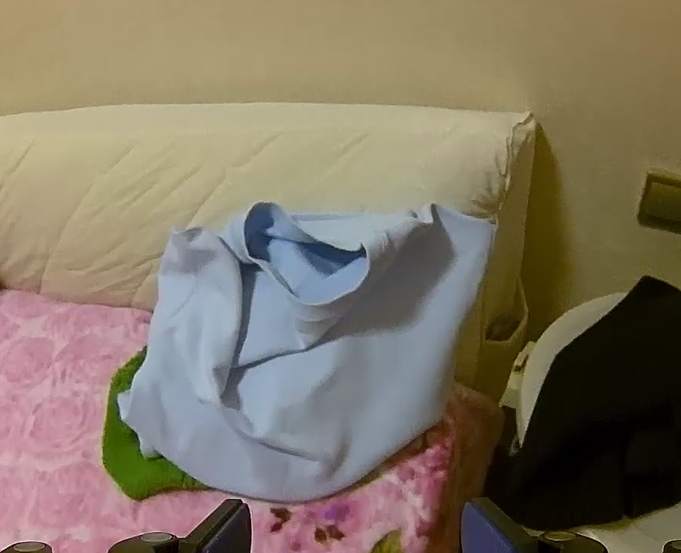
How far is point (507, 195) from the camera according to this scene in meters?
0.70

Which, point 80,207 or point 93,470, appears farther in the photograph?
point 80,207

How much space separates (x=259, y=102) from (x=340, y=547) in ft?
2.04

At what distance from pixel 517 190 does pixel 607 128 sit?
0.540ft

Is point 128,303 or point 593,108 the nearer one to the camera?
point 593,108

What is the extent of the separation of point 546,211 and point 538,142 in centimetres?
10.9

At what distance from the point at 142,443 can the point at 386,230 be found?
36.0 cm

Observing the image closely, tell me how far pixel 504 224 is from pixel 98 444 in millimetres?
579

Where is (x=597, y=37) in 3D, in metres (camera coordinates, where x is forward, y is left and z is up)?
(0.653, -0.320, 0.317)

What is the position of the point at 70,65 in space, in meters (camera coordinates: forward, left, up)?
(0.905, 0.462, 0.388)

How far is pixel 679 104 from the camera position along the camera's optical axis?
65.7cm

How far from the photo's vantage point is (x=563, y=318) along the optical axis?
74.4 cm

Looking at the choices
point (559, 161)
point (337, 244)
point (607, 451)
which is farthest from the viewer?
point (559, 161)

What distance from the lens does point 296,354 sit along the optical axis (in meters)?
0.59

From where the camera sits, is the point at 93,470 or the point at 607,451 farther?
the point at 93,470

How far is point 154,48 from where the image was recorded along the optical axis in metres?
0.85

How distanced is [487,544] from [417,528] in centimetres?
48.7

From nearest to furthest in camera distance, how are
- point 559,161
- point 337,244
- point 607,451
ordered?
point 607,451 → point 337,244 → point 559,161

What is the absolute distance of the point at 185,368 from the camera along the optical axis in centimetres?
59.7

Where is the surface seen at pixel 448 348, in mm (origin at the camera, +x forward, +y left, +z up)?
(615, -115, -75)

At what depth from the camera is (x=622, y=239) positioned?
0.79 m

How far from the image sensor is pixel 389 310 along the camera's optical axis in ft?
1.99

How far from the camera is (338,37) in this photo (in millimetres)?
763
